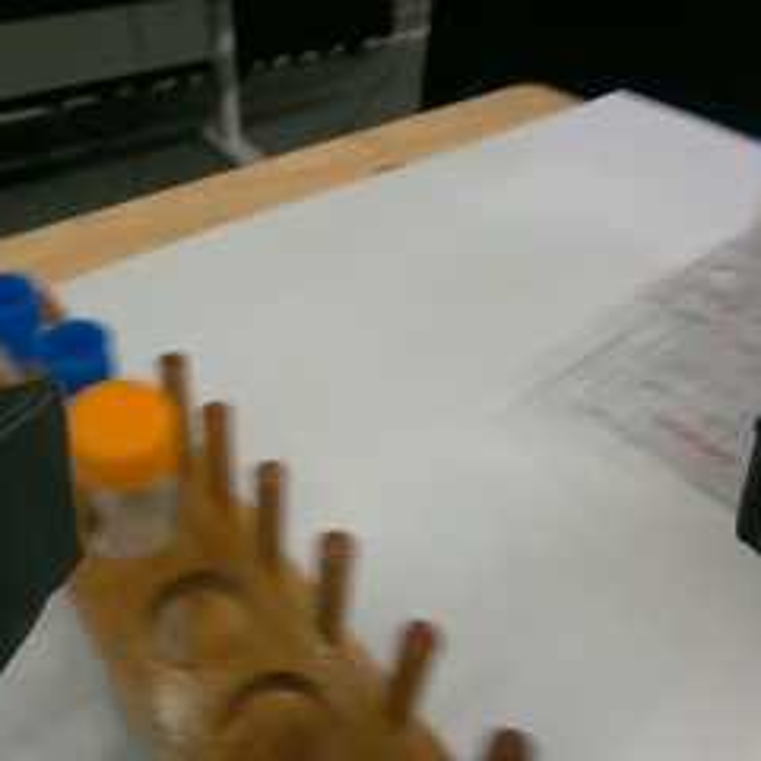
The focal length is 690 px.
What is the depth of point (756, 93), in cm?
94.3
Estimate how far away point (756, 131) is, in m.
0.96
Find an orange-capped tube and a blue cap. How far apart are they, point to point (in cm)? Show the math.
Orange-capped tube: at (125, 416), depth ~ 13.3 cm
Blue cap: at (74, 340), depth ~ 15.5 cm
Gap across the image ~ 2.4 cm
Depth gap = 15.5 - 13.3 = 2.2 cm
Straight-line distance = sqrt(gap across the image**2 + depth gap**2) = sqrt(2.4**2 + 2.2**2) = 3.3 cm
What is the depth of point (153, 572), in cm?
17.7
